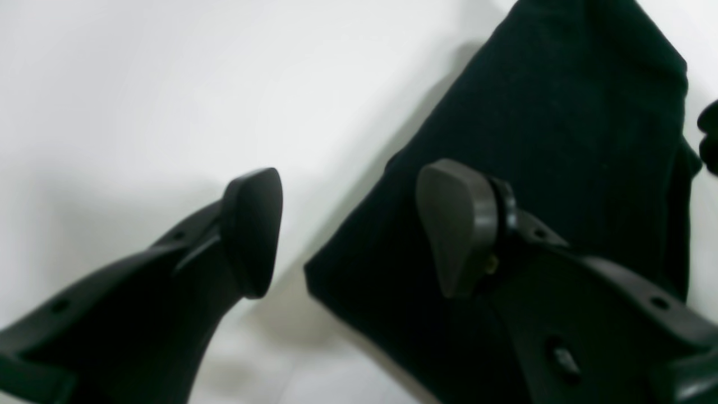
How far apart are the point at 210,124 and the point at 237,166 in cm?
3.1

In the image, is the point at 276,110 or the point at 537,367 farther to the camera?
the point at 276,110

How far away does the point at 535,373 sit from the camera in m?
0.07

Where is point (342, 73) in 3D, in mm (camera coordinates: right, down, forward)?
(-14, -79, 182)

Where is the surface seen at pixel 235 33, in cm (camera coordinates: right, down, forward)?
(-8.0, -10.6, 18.7)

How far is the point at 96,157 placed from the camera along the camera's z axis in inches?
6.85

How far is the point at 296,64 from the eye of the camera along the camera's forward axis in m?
0.18

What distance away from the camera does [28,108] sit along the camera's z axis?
179 millimetres

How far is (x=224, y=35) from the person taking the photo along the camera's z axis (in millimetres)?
187

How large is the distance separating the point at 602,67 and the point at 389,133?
0.394 feet

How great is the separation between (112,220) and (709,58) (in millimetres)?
383

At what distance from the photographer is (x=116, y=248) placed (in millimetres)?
165

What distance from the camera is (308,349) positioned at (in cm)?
15.9

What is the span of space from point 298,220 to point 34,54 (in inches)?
7.86

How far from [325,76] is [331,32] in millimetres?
29

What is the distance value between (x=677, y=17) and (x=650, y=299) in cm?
26.0

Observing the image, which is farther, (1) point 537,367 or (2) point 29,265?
(2) point 29,265

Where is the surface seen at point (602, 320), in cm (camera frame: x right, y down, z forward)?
(4.4, 2.2, 5.6)

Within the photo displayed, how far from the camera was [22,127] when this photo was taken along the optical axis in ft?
0.58

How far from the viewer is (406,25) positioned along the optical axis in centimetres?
18.7
